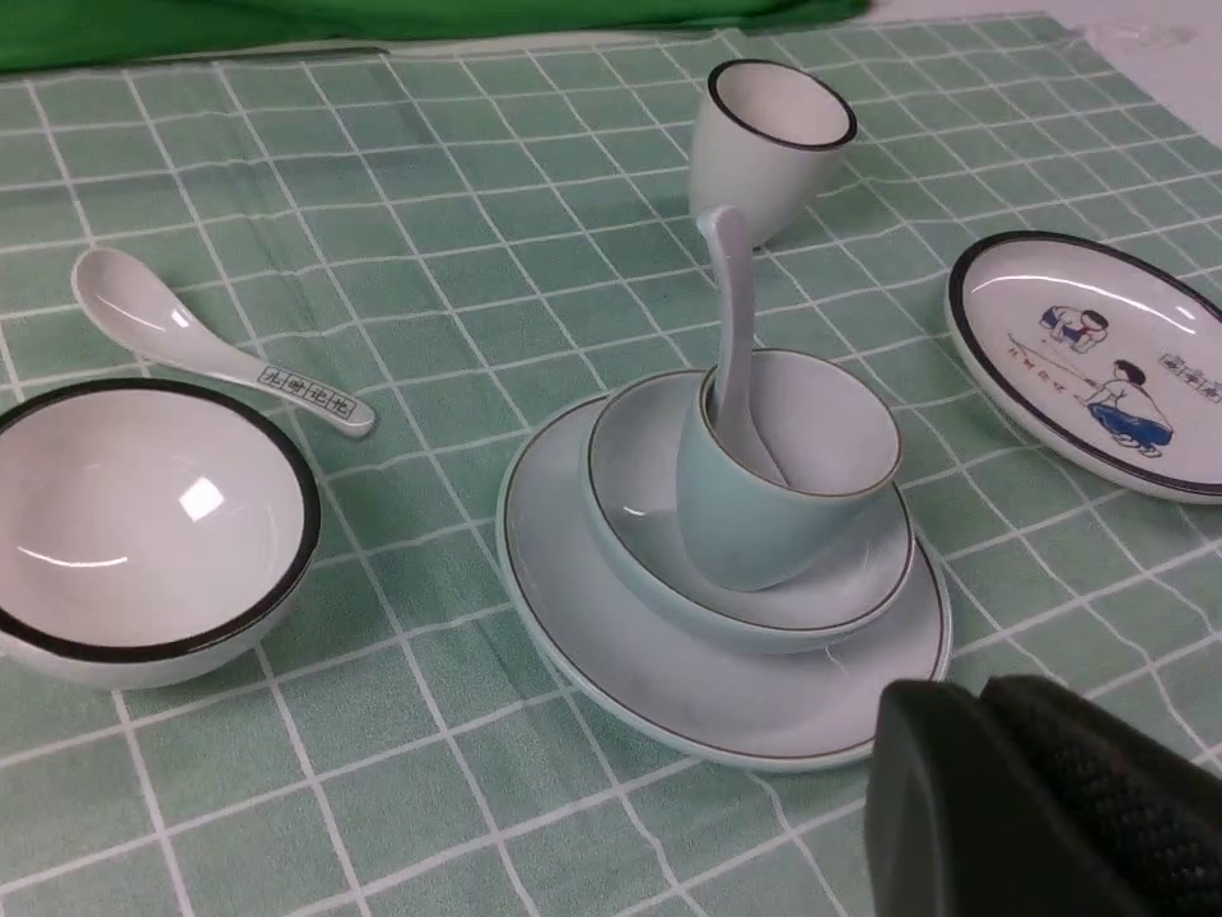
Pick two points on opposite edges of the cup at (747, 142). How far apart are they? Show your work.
Physical size ≈ 7.1 cm
Edges: (698, 116), (823, 183)
Size in pixels = sqrt((823 - 698)^2 + (183 - 116)^2) = 142 px
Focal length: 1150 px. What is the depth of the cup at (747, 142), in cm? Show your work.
Distance from the camera = focal length * physical size / size in pixels = 1150 * 7.1 / 142 = 57.5 cm
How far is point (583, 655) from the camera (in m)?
0.409
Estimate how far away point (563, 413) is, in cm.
47.9
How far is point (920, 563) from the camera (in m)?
0.477
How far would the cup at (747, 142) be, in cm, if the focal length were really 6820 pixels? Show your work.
Distance from the camera = focal length * physical size / size in pixels = 6820 * 7.1 / 142 = 341.0 cm
